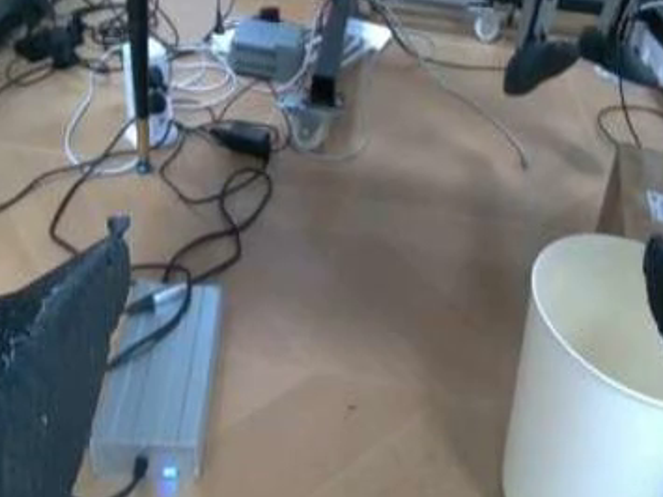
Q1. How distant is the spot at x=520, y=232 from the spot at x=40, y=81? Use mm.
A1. 1195mm

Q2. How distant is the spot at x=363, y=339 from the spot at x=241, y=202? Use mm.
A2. 380mm

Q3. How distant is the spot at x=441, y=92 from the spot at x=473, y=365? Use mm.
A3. 841mm

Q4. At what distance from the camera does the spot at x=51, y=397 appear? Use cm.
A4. 9.1cm

